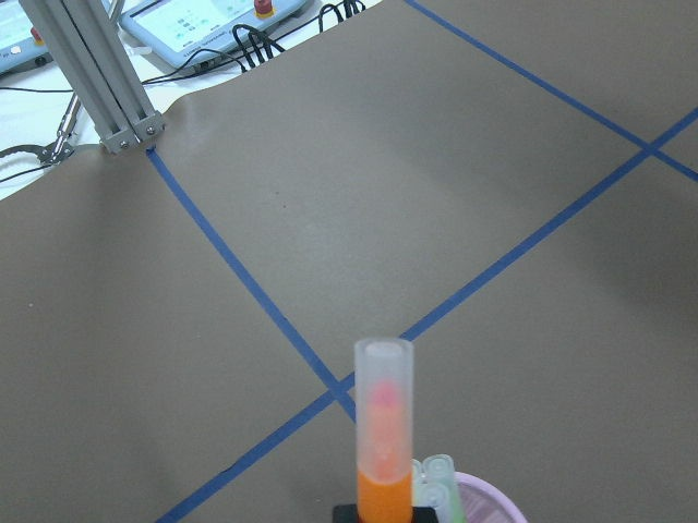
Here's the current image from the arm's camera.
<question>How far is point (273, 17) away from point (625, 367), in millimeters?</question>
<answer>728</answer>
<question>Taking depth into account, what's the distance between point (287, 119) and point (395, 268), in millimeters?</question>
<answer>236</answer>
<question>Please report the distance between the lens and point (684, 330). [millimeters]</question>
<answer>404</answer>
<question>From the camera, how far is point (273, 17), in millimeters?</question>
<answer>822</answer>
